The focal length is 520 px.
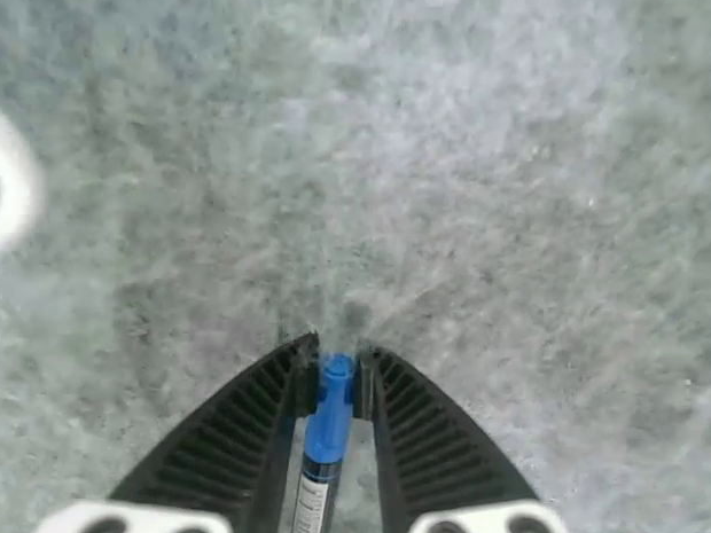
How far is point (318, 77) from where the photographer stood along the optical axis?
0.12 meters

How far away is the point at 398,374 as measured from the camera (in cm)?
11.9

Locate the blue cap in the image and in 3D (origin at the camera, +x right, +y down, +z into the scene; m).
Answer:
(331,398), at (-0.006, 0.032, 0.125)

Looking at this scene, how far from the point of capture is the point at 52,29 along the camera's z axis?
0.415 ft

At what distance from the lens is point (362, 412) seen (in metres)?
0.12

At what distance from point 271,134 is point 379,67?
0.101ft

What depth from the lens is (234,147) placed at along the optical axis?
0.428 feet

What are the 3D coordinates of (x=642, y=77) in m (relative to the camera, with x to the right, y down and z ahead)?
(0.067, -0.044, 0.119)

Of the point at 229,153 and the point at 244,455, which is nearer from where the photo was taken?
the point at 244,455

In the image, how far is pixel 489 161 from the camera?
12.6cm

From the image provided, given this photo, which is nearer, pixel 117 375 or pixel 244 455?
pixel 244 455

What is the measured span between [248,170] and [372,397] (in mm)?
64

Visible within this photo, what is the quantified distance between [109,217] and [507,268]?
0.10 metres

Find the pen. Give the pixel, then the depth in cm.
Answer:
(327, 434), 12.7 cm

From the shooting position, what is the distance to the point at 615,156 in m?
0.12

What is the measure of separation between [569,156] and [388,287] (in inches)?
2.18

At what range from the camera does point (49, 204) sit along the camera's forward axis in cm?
13.8

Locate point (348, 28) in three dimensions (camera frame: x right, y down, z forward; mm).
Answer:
(-2, -55, 121)
